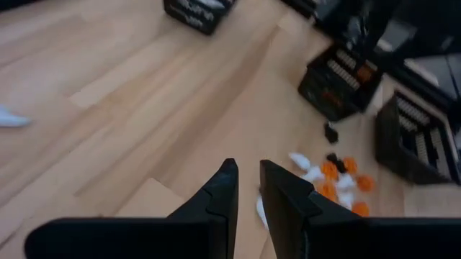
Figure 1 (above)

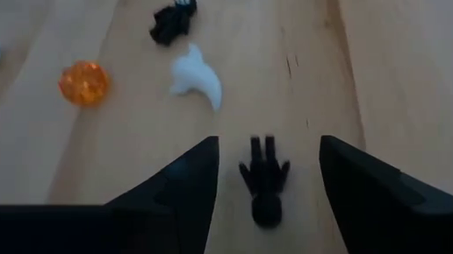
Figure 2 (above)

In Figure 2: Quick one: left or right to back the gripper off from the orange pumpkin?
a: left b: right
b: right

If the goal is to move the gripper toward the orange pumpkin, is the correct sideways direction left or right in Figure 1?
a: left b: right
b: right

